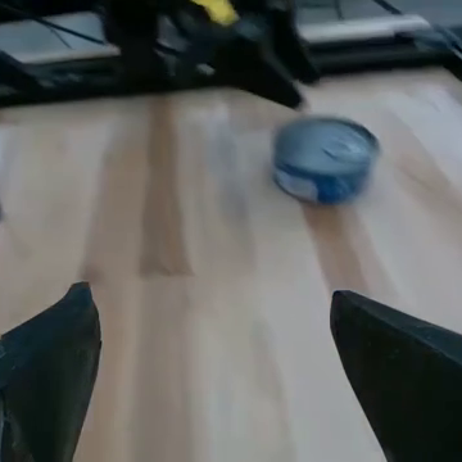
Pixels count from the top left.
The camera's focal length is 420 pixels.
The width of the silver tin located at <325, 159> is 82 mm.
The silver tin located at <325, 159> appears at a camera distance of 337 mm.
